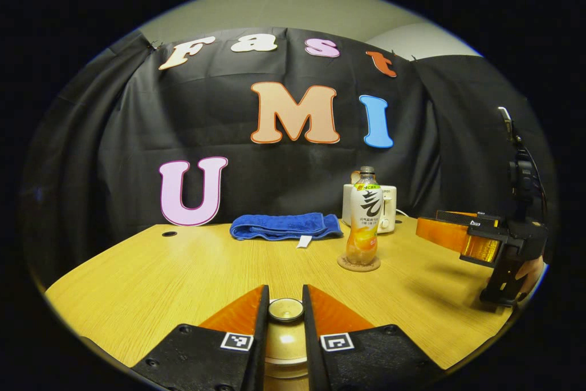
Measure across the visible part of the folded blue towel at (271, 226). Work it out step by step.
True size ≈ 36.1 cm
Opposite edges: (229, 228), (338, 225)
Size in pixels = √((338 - 229)² + (228 - 225)²) = 109 px
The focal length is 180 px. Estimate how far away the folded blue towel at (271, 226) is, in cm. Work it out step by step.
Depth = focal length · true size / size in pixels = 180 · 36.1 / 109 = 59.6 cm
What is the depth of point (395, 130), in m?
0.710
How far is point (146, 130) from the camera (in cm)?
57.0
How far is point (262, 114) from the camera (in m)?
0.602
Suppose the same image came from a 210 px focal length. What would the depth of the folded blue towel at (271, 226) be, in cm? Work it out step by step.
Depth = focal length · true size / size in pixels = 210 · 36.1 / 109 = 69.6 cm
